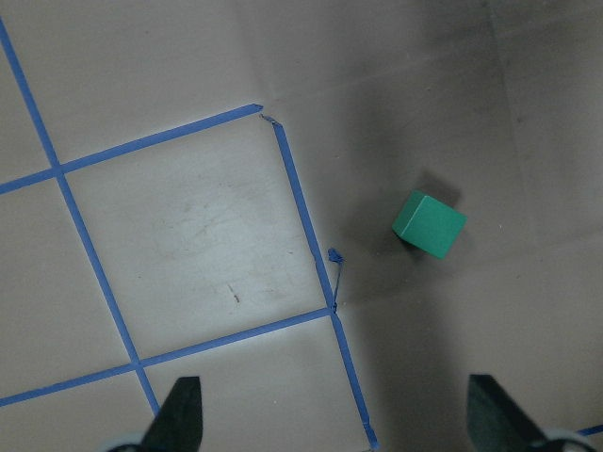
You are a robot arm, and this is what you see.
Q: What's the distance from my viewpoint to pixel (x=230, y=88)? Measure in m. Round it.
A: Maybe 0.45 m.
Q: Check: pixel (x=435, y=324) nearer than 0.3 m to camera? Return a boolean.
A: false
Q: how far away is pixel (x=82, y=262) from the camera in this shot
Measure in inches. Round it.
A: I'd estimate 19 in.
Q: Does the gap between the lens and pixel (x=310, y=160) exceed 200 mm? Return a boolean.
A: true
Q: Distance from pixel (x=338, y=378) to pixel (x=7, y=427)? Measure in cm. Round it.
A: Somewhere around 41 cm.
